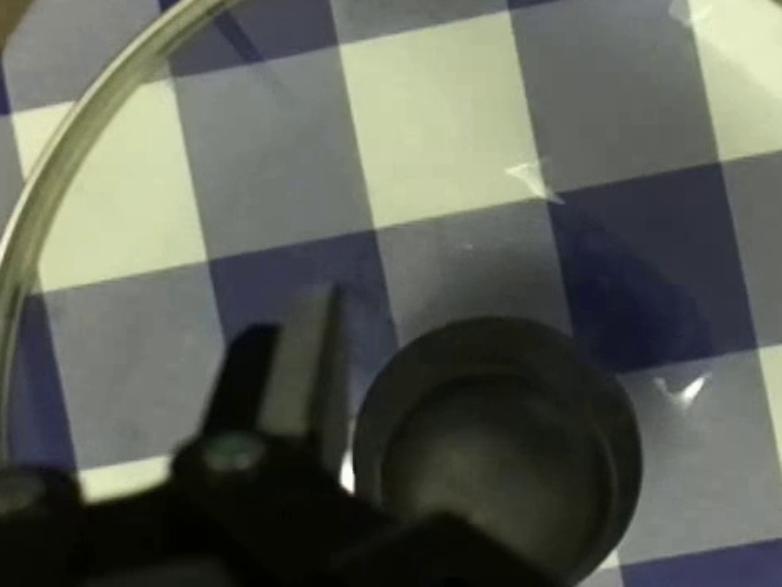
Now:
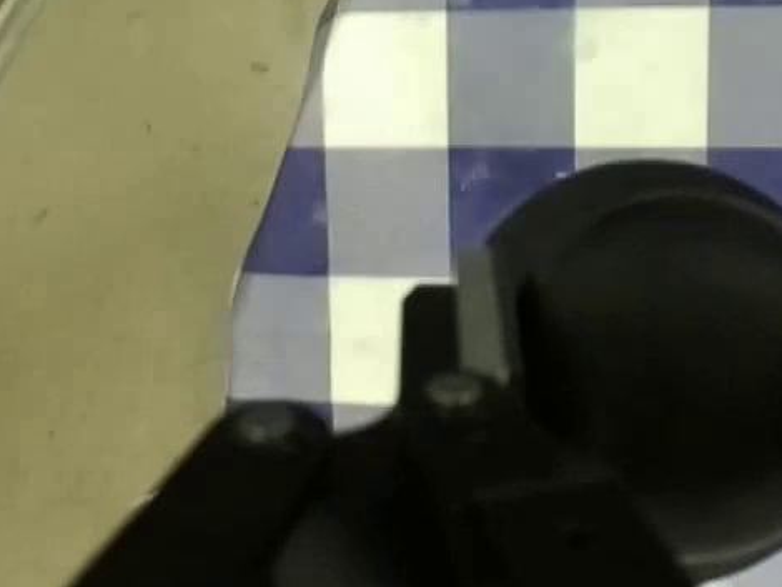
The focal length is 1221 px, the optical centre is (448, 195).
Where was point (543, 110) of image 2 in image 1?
out of view
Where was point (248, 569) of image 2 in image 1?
on the gripper
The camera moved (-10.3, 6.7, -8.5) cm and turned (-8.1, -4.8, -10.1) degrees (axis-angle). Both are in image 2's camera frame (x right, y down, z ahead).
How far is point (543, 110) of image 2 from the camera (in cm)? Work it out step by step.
Match in image 1: out of view, so can't triangulate
Depth by eye ≈ 39.1 cm
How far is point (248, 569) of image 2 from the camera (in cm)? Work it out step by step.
Match in image 1: it moves with the camera, so can't triangulate
Depth by eye ≈ 9.8 cm
